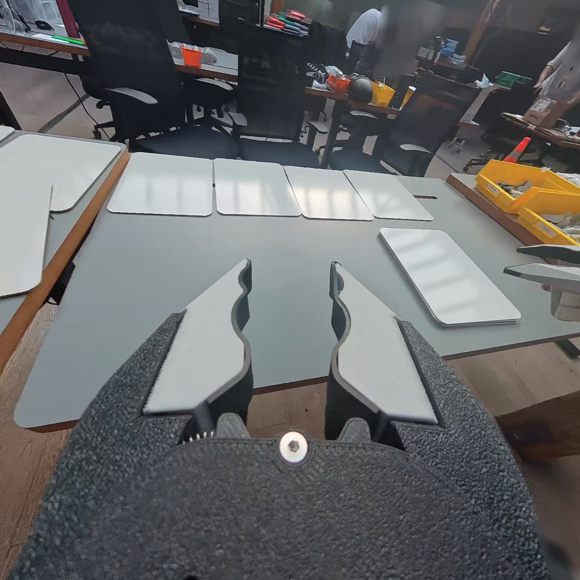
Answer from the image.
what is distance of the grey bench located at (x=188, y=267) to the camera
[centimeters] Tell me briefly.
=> I'd say 48.8cm.
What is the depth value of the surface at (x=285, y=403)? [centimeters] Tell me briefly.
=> Around 104.5cm.
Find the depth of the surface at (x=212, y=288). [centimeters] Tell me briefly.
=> It's about 11.0cm away.
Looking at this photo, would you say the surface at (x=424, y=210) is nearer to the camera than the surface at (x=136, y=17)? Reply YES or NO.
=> YES
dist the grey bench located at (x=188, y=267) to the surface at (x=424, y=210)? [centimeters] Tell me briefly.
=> Roughly 79.1cm in a straight line.
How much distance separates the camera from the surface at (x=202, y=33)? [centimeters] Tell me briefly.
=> 325.6cm from the camera.
